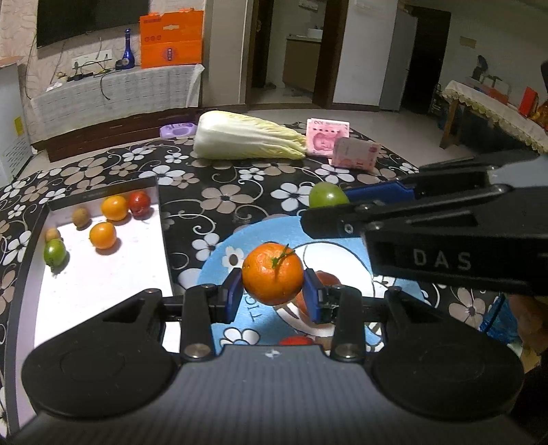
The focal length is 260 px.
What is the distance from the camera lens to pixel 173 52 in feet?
4.321

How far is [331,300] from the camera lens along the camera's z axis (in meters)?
0.110

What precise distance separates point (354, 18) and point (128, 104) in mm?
2344

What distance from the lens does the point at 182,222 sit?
0.309 m

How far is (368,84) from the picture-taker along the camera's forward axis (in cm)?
265.3

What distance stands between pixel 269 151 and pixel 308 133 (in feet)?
0.352

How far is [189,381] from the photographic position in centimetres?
4.7

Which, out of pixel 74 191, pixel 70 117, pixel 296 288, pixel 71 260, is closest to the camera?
pixel 296 288

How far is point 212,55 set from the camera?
5.756 ft

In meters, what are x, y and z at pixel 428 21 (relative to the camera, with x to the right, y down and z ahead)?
(2.237, -2.805, 2.369)

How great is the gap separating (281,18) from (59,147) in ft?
10.155

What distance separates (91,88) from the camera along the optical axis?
3.799ft

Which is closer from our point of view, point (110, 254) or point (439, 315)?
point (439, 315)

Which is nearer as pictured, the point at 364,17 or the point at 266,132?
the point at 266,132

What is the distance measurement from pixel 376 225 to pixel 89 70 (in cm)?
221.0

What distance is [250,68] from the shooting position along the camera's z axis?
1.985 metres

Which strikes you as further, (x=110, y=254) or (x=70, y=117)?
(x=70, y=117)

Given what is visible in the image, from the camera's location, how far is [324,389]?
4.5 centimetres

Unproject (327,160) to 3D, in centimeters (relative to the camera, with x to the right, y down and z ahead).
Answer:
(10.6, -10.8, 48.9)

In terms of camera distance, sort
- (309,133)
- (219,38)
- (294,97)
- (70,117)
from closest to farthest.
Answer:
(309,133)
(70,117)
(219,38)
(294,97)

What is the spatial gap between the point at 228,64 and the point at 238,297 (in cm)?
220.5

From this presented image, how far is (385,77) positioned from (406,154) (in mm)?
1494

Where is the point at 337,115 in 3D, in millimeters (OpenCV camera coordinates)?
(679, -1050, 2515)
